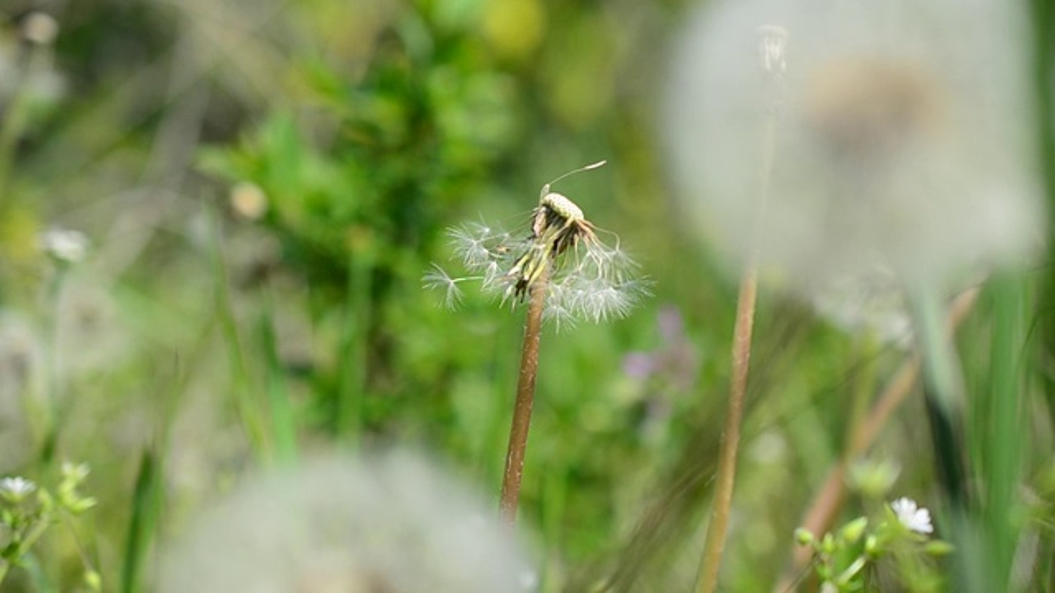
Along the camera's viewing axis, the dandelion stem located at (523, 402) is 367 millimeters out.
